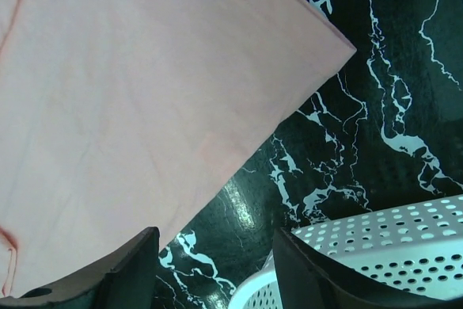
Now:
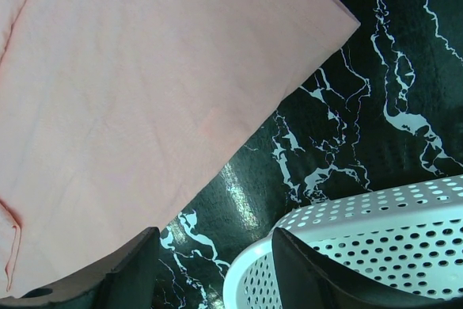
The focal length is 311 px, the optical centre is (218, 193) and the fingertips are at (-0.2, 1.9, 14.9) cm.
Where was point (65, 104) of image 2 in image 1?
[57, 129]
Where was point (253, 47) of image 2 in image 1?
[248, 72]
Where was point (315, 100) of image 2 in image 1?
[312, 123]
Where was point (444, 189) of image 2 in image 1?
[443, 213]
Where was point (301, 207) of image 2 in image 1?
[301, 228]
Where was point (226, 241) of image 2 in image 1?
[226, 259]
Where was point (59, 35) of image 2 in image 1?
[48, 60]
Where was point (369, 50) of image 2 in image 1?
[365, 74]
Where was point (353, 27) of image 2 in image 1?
[349, 54]
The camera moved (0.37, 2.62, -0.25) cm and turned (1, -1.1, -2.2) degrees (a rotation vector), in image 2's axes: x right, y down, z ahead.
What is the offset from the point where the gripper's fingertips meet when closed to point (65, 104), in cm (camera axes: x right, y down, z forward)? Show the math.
Same point in image 1: (57, 129)
Lens distortion: small
Corrected for the turn = (57, 129) rotated by (-1, 1.1, 2.2) degrees = (67, 129)
Parallax in y = 129 - 104 = 25 px
Pixels from centre = 129 - 193 = -64 px
Depth = (focal length * move down - pixels from centre * move ahead) / parallax = (311 * 2.62 - (-64) * (-0.25)) / 25 = (814.82 - 16) / 25 = 798.82 / 25 = 32.0 cm
Right of the camera ~ -15.9 cm
Down from the camera ~ -9.2 cm
From the fingertips = (right, down, depth) - fingertips = (-15.9, -9.2, 32.0) - (-0.2, 1.9, 14.9) = (-15.7, -11.1, 17.1) cm
Is that point where the fingertips would close? no
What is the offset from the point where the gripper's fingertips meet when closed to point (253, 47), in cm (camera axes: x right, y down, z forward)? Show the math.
Same point in image 1: (248, 72)
Lens distortion: small
Corrected for the turn = (248, 72) rotated by (-1, 1.1, 2.2) degrees = (258, 79)
Parallax in y = 79 - 47 = 32 px
Pixels from centre = 79 - 193 = -114 px
Depth = (focal length * move down - pixels from centre * move ahead) / parallax = (311 * 2.62 - (-114) * (-0.25)) / 32 = (814.82 - 28.5) / 32 = 786.32 / 32 = 24.6 cm
Right of the camera ~ 2.8 cm
Down from the camera ~ -11.7 cm
From the fingertips = (right, down, depth) - fingertips = (2.8, -11.7, 24.6) - (-0.2, 1.9, 14.9) = (3.0, -13.6, 9.7) cm
Is that point where the fingertips would close? no
